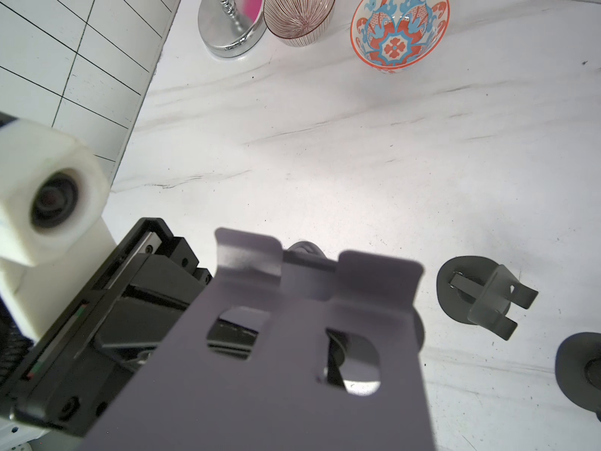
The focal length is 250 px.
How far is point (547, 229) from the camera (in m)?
0.315
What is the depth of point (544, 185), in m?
0.319
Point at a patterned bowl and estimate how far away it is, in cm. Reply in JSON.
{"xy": [397, 29], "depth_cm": 38.0}
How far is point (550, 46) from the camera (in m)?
0.330
